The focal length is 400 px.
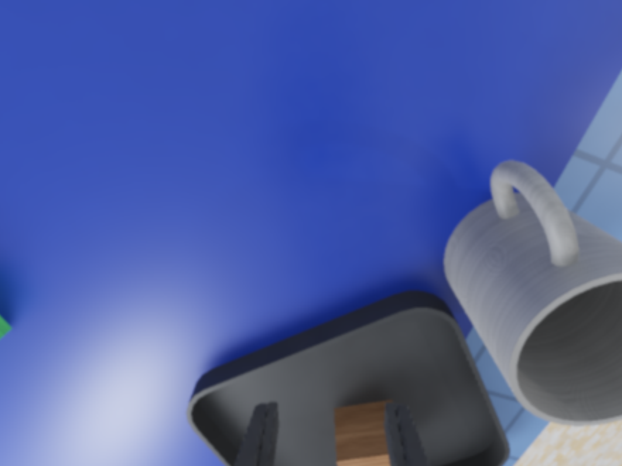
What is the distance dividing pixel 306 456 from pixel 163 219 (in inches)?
8.68

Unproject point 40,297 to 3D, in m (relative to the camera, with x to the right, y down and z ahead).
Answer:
(-0.176, 0.042, 0.262)

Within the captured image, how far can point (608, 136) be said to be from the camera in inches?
8.53

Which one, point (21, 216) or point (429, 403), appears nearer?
point (21, 216)

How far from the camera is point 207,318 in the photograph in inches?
10.52

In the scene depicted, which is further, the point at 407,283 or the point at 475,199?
the point at 407,283

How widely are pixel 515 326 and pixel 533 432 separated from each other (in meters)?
0.212

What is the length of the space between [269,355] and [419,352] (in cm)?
10.3

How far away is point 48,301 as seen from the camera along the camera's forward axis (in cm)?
26.3

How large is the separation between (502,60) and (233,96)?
138mm

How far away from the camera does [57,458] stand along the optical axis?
1.063ft

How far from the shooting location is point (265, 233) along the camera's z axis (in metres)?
0.242

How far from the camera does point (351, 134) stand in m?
0.218

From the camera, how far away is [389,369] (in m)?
0.279

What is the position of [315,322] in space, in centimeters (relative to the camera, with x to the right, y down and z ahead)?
(0.3, 6.1, 26.8)

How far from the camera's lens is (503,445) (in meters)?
0.288

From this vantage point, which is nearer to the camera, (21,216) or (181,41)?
(181,41)
